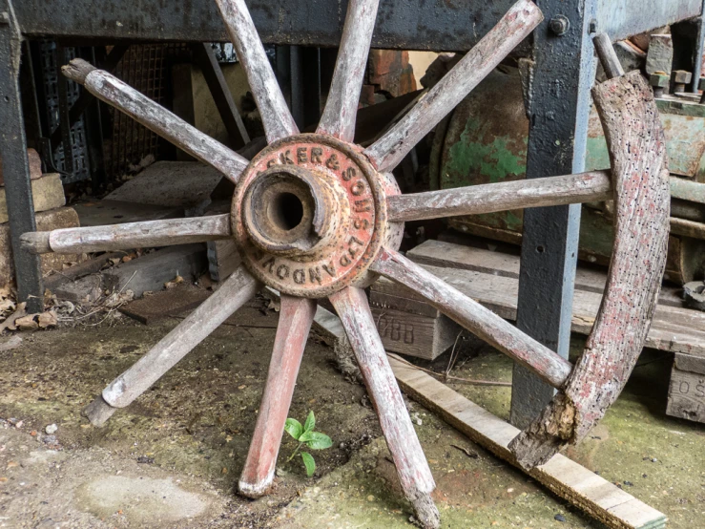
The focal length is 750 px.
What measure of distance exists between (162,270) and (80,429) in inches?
58.0

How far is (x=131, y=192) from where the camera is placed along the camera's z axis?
4859 millimetres

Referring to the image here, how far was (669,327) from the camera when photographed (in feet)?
8.72

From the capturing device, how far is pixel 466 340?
3.41m

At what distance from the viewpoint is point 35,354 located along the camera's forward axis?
326 cm

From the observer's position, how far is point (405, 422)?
217 cm

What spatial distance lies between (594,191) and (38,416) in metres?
2.08

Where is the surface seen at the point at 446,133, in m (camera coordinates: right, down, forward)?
(0.41, -0.57, 3.29)

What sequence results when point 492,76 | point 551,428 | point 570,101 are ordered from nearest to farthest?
point 551,428, point 570,101, point 492,76

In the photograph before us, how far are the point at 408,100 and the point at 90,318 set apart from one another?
204 centimetres

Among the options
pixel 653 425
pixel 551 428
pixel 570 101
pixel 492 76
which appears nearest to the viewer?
pixel 551 428

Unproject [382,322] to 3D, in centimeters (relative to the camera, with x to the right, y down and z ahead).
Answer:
(12, 23, 305)

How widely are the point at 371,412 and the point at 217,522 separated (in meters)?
0.78

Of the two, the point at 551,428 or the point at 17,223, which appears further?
the point at 17,223

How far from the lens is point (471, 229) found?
11.0 ft

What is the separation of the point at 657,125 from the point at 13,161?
2756 mm

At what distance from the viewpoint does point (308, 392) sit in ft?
9.59

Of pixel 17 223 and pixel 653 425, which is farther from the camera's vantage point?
pixel 17 223

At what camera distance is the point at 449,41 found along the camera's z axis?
97.5 inches

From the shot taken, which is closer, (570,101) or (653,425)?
(570,101)

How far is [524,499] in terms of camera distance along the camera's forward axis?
7.55 feet

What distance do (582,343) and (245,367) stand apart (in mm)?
1508

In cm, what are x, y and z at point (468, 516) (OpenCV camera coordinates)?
(34, 74, 222)
